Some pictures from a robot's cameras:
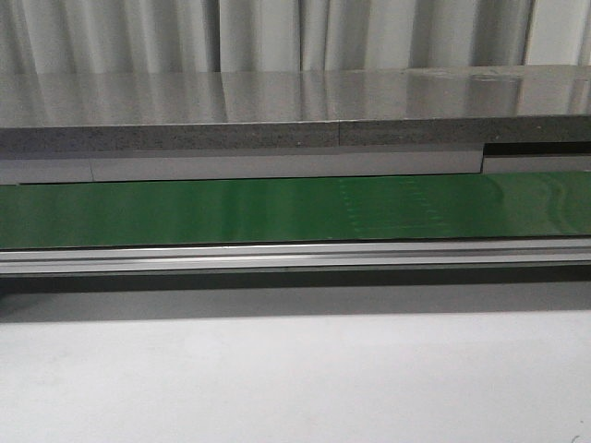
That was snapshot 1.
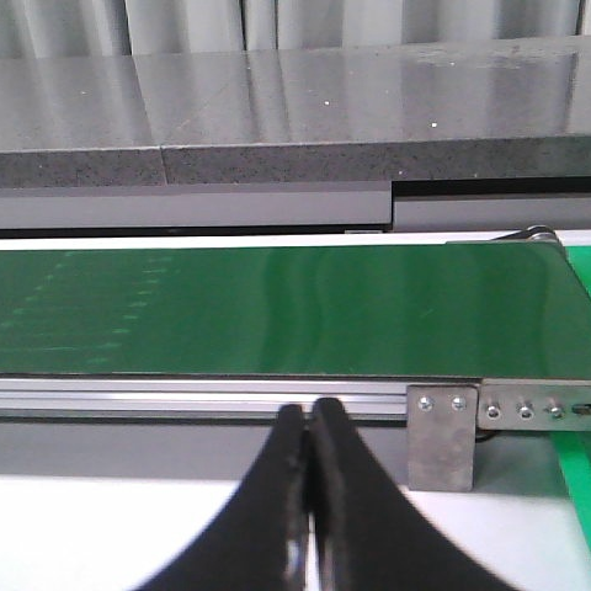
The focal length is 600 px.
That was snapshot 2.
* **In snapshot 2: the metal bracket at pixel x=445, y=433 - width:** 33 millimetres
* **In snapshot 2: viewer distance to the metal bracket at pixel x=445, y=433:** 299 millimetres
